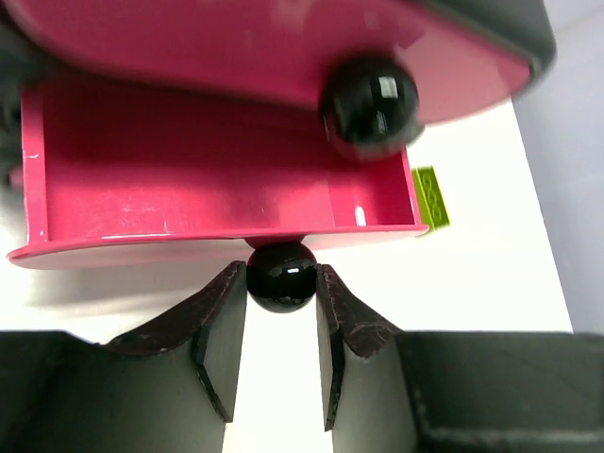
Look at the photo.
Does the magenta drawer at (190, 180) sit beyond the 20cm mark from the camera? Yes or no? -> No.
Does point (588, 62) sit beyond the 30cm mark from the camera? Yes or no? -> Yes.
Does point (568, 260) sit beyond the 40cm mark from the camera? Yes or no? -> Yes.
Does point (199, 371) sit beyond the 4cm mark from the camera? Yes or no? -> Yes.
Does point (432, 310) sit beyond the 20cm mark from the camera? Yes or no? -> Yes.
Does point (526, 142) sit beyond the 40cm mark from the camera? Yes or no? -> Yes.
